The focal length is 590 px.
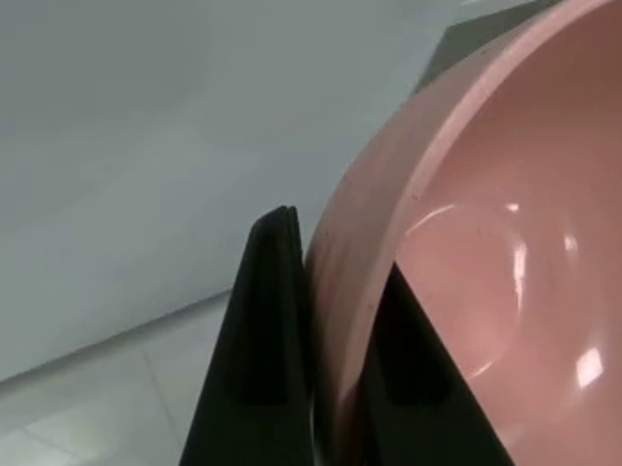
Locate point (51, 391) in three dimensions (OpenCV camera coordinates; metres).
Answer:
(-0.280, 0.171, 0.609)

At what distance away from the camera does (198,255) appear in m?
0.462

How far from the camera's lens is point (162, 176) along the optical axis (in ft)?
1.095

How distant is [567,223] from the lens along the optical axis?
179mm

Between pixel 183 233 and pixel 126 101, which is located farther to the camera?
pixel 183 233

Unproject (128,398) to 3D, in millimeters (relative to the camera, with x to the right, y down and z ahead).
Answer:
(-199, 181, 621)

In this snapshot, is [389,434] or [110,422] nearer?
[389,434]

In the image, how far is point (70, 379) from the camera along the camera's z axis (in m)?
0.619

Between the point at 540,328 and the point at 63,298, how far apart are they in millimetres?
327

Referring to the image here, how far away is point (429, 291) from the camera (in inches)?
6.81

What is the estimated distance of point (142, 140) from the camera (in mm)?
295

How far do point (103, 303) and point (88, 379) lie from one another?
220mm

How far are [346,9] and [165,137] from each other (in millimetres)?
109

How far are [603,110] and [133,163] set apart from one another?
22.7 centimetres

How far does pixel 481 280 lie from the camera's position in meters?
0.179

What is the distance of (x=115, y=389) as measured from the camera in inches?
24.54

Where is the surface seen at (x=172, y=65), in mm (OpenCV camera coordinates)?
(-61, -73, 258)

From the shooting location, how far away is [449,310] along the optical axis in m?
0.176

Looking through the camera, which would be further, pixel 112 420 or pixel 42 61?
pixel 112 420

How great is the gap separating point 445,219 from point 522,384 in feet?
0.189

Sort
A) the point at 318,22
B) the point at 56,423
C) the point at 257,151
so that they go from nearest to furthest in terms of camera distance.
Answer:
the point at 318,22
the point at 257,151
the point at 56,423

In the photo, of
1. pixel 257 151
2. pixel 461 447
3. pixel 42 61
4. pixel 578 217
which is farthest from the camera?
pixel 257 151

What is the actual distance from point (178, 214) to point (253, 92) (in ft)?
0.369
